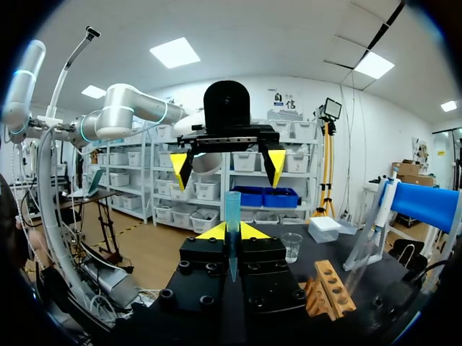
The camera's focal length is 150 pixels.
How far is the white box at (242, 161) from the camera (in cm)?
176.4
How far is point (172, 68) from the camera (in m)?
2.03
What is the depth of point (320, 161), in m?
1.65
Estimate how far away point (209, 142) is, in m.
0.19
